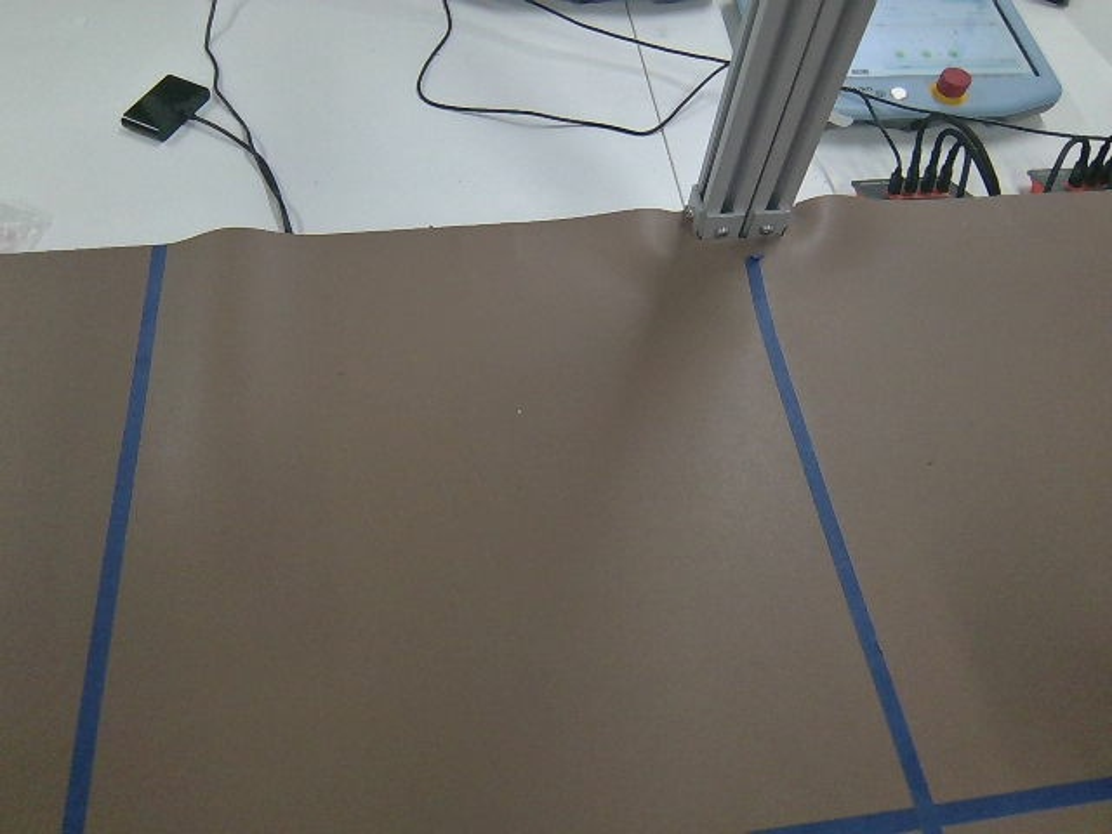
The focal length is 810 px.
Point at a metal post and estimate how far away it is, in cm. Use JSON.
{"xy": [796, 44], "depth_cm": 44.2}
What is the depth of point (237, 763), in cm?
38.8
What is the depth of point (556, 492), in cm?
46.8
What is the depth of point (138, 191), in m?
0.706
